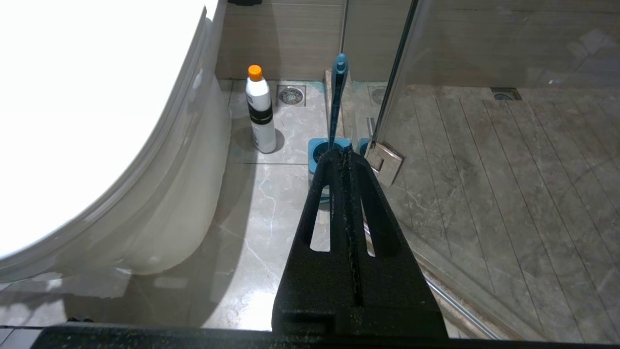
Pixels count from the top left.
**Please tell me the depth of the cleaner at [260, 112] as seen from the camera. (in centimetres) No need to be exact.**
Roughly 80 centimetres from the viewpoint.

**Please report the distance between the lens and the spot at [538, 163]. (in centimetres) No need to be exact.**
It's about 38 centimetres away.

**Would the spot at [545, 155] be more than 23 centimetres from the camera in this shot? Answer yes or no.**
yes

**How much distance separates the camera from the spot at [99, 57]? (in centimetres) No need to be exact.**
Around 51 centimetres.

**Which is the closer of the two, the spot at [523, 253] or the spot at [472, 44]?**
The nearer one is the spot at [472, 44].

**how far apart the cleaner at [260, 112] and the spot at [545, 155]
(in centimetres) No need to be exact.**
Somewhere around 61 centimetres.

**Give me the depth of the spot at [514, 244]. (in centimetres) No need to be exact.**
The depth is 50 centimetres.

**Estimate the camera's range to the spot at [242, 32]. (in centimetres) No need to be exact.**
Depth: 97 centimetres.

